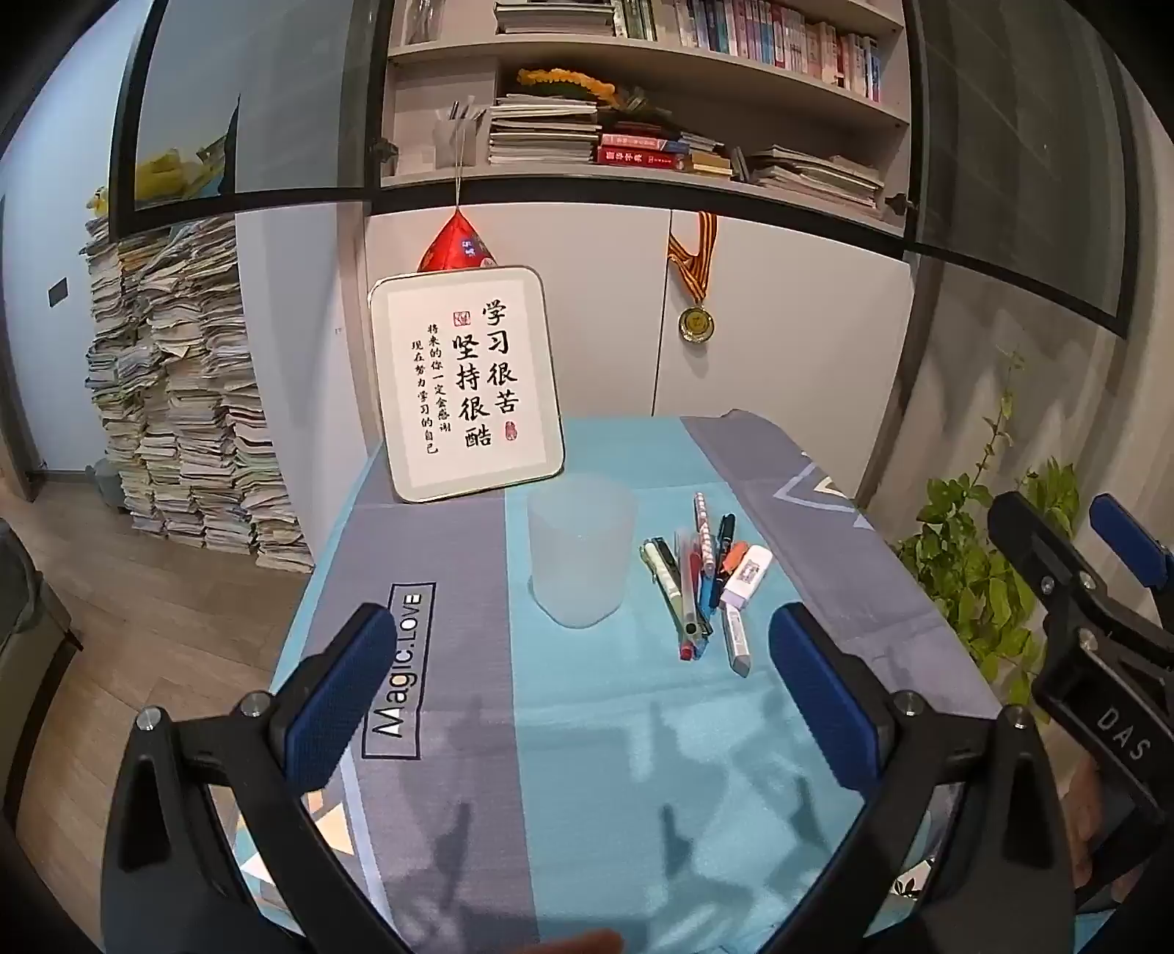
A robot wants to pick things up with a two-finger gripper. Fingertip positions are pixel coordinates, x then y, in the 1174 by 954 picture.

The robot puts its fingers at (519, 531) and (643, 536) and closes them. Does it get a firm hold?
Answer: Yes

